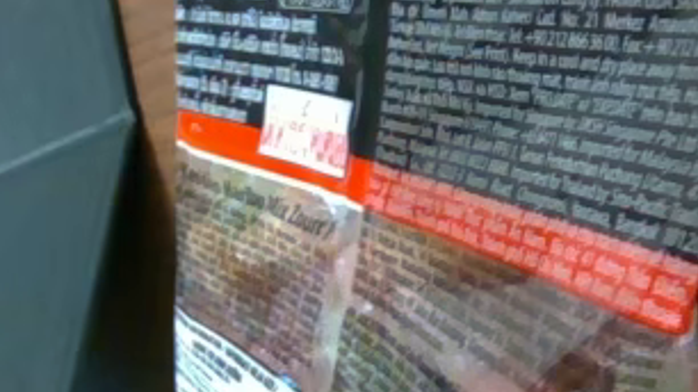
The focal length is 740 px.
how far is it the point at (461, 217) to the packet at pixel (475, 251)
Measure in centimeters. Just the number.
=> 0.5
Where along the depth axis is the point at (648, 140), counting from the camera? Measure in centimeters. Just the number.
=> 7.6
closer to camera: the point at (181, 1) or the packet at pixel (475, 251)?
=> packet at pixel (475, 251)
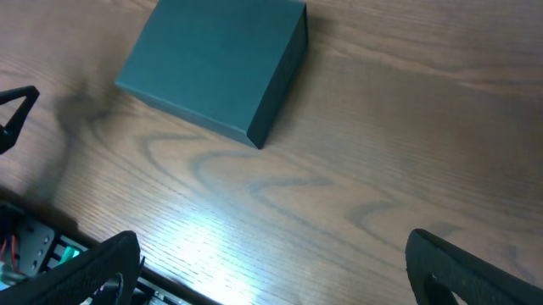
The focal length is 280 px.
how far is it the container at pixel (212, 68) to the point at (101, 29)
Measure in centimeters. Just the number.
=> 31.1
Where along the depth axis is the container at pixel (212, 68), counting from the camera? Measure in centimeters. Just the number.
=> 33.7
closer to camera: the point at (229, 248) or the point at (137, 26)?
=> point at (229, 248)
